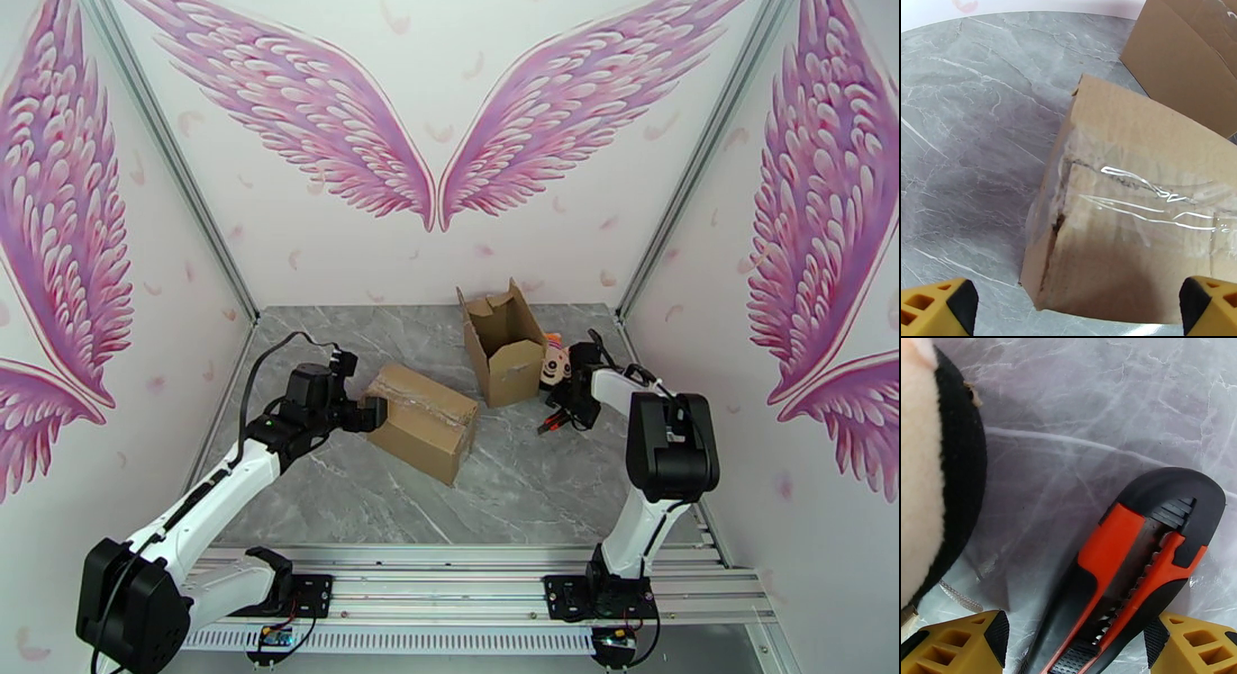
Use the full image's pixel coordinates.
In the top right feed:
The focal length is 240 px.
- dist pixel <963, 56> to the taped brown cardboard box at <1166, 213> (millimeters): 366
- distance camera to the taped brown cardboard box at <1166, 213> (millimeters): 116
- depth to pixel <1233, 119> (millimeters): 253
